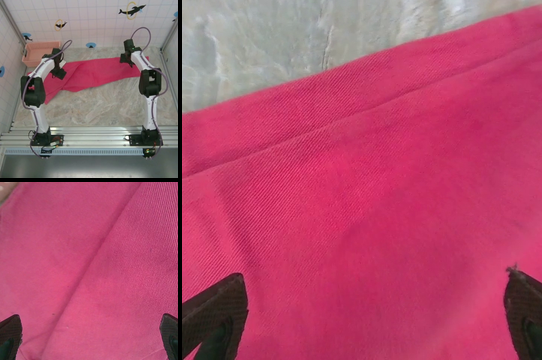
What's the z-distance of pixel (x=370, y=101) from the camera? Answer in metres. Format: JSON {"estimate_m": 0.175}
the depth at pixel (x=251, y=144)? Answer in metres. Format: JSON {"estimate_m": 0.172}
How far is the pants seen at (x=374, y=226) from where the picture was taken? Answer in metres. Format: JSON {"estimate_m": 0.168}
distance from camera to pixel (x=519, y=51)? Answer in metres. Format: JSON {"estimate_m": 0.181}
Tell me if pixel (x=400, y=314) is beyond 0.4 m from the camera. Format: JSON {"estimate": false}
